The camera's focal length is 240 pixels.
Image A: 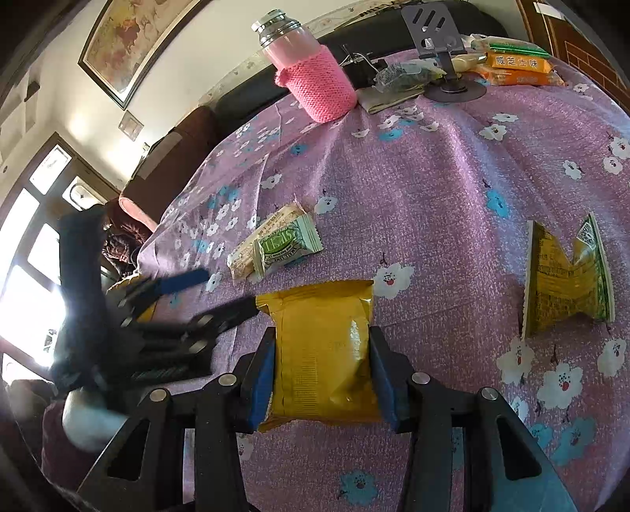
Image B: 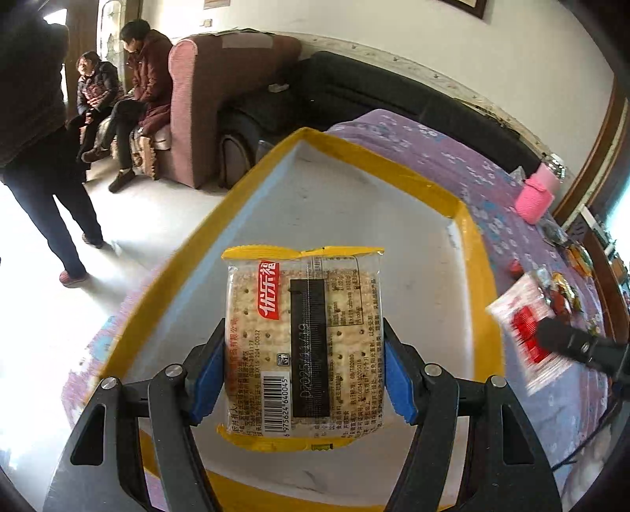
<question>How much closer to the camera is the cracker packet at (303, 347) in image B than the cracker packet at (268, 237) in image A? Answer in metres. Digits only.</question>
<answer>0.090</answer>
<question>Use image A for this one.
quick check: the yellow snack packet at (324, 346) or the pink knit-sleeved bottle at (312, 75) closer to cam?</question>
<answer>yellow snack packet</answer>
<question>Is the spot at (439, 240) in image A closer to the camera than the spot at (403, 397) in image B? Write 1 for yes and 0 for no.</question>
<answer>0</answer>
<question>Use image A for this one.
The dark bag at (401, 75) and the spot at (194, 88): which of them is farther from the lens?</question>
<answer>spot at (194, 88)</answer>
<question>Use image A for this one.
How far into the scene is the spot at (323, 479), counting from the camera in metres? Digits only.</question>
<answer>0.095</answer>
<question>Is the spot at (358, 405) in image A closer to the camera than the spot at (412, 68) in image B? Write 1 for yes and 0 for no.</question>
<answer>1</answer>
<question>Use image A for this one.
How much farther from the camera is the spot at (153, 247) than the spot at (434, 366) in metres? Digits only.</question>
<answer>0.267</answer>
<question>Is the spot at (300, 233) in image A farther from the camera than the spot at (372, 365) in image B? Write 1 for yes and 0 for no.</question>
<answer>1</answer>
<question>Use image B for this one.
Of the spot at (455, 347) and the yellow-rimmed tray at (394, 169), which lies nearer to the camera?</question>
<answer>spot at (455, 347)</answer>
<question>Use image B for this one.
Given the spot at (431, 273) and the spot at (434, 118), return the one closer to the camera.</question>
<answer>spot at (431, 273)</answer>
